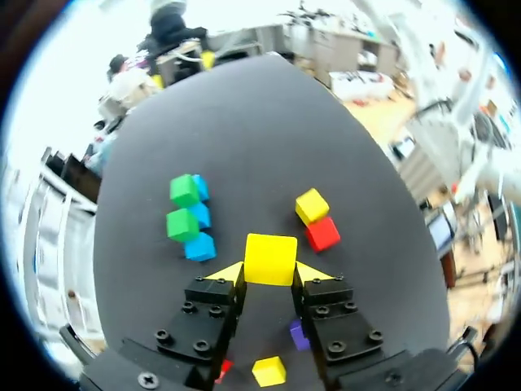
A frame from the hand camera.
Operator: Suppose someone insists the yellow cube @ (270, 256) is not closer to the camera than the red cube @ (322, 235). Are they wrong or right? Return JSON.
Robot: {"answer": "wrong"}
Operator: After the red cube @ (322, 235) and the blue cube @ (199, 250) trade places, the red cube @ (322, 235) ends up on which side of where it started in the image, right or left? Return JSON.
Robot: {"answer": "left"}
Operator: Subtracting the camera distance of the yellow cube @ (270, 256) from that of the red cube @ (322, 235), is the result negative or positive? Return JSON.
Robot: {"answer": "positive"}
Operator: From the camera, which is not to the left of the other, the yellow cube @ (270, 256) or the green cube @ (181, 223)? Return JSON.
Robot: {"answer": "the yellow cube"}
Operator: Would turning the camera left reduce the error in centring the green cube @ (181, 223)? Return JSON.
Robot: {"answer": "yes"}
